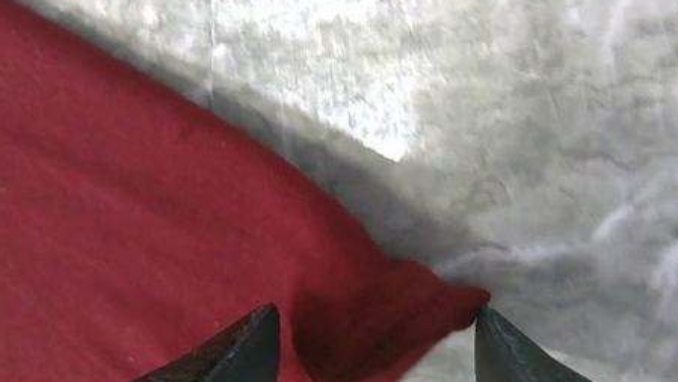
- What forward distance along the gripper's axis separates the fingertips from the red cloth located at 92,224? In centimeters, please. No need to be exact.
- 4 centimeters
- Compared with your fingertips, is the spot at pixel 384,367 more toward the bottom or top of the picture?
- bottom
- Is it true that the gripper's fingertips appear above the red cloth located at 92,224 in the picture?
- no
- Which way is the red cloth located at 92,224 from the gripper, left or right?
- left
